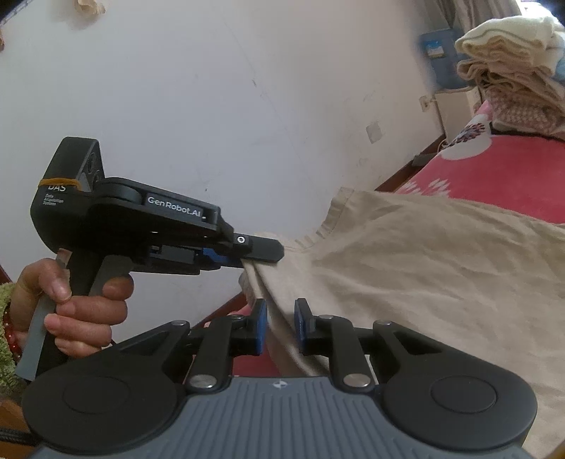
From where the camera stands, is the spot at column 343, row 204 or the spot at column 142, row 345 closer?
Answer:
The spot at column 142, row 345.
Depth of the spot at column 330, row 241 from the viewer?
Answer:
0.261 m.
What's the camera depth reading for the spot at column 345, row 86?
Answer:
1.011 m.
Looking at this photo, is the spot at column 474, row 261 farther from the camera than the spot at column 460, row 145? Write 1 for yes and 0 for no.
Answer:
0
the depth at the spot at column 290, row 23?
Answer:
0.811 m.
